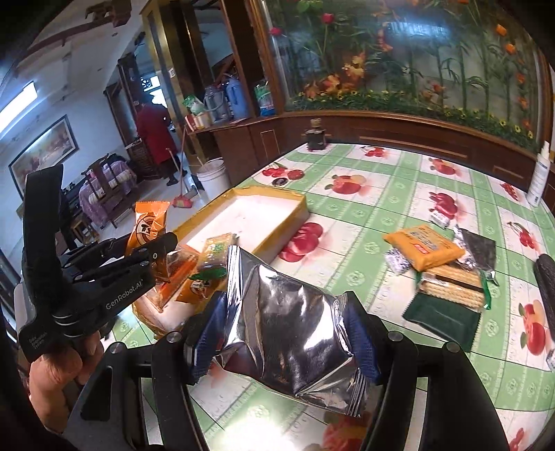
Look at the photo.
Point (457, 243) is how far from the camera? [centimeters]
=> About 20.8 centimeters
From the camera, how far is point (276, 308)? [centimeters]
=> About 10.7 centimeters
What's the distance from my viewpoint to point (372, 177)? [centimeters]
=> About 42.2 centimeters
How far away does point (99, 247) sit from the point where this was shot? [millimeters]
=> About 153 millimeters
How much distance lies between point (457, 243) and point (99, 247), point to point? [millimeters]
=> About 410 millimeters
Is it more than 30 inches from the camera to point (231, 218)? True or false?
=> False
